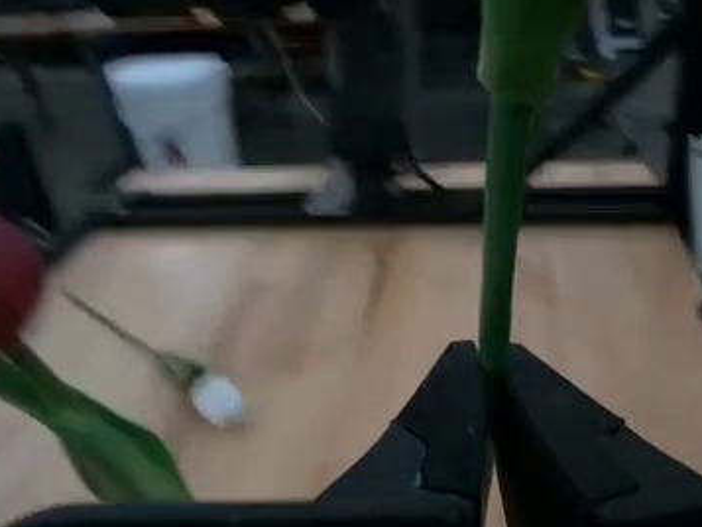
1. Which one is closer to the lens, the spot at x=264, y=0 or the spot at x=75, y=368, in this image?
spot at x=264, y=0
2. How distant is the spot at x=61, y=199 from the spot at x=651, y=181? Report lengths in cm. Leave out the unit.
290.9
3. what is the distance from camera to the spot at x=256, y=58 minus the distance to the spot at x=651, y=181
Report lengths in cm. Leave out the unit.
295.1
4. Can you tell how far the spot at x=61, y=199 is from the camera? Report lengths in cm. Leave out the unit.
312.8
